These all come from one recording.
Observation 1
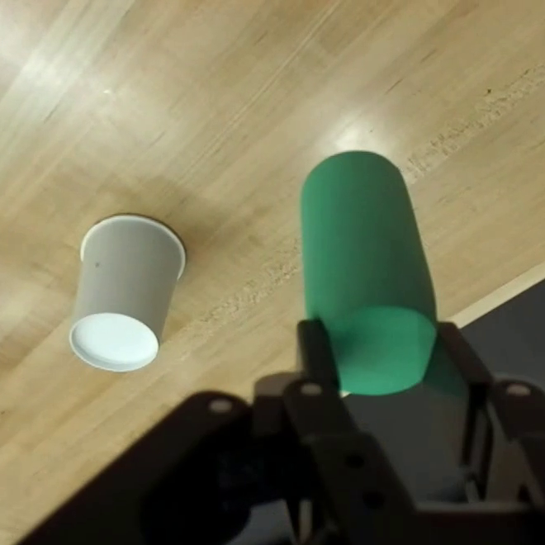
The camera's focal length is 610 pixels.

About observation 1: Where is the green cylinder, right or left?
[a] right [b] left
[a]
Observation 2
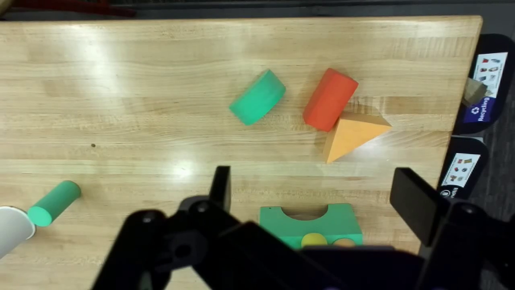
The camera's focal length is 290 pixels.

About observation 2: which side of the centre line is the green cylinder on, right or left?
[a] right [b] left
[b]
